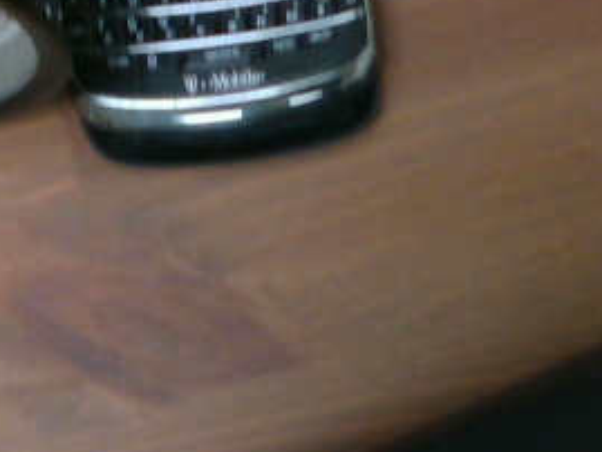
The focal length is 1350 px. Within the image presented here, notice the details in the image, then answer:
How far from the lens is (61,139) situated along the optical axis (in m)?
0.275

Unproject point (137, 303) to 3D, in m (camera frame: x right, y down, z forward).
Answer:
(-0.032, 0.015, 0.271)

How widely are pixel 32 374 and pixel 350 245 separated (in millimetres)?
66

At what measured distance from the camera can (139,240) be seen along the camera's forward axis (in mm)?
272

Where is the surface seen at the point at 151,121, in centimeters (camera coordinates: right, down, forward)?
(-2.8, -2.0, 26.5)

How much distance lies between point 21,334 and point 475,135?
9.7 cm

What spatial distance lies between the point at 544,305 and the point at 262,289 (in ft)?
0.184

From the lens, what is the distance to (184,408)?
268 mm

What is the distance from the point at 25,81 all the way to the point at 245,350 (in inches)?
2.63

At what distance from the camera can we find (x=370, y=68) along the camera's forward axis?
26.7 centimetres

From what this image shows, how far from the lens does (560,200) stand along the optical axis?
268 mm

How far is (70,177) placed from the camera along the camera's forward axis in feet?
0.900

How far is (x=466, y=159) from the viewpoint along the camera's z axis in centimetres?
27.0

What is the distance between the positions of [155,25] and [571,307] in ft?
0.319

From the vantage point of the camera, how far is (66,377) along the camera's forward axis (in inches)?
10.62

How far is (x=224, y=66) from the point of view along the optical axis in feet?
0.865

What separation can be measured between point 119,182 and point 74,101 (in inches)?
0.69

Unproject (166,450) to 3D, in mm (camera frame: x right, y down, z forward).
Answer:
(-26, 44, 267)
